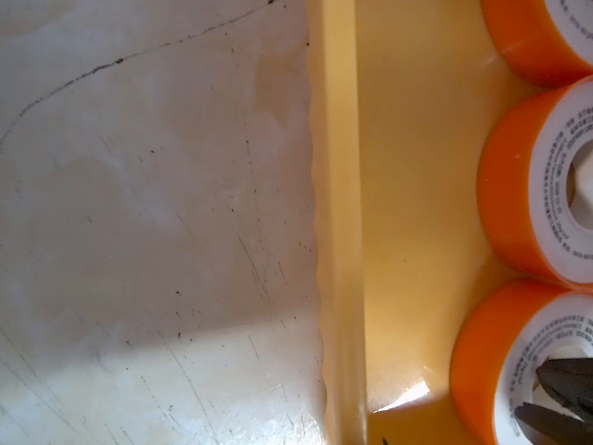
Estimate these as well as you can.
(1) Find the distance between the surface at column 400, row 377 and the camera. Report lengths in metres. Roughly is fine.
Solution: 0.14 m
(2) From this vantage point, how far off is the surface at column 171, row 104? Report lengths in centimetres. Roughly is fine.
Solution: 12 cm
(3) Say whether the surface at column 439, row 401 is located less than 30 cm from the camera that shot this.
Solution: Yes
